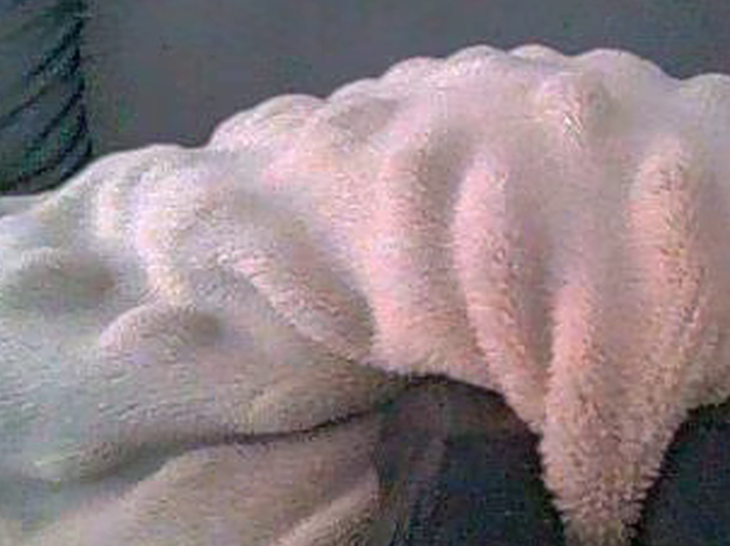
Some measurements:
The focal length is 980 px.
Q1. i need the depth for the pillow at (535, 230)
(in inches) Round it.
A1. roughly 3 inches

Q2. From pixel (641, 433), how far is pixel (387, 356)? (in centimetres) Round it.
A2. roughly 3 centimetres

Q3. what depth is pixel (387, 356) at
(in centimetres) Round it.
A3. roughly 9 centimetres

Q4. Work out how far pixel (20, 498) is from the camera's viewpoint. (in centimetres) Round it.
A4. roughly 11 centimetres

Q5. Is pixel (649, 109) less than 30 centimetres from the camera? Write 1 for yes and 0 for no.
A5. 1

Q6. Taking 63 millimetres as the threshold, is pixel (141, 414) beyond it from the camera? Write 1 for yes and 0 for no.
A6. 1

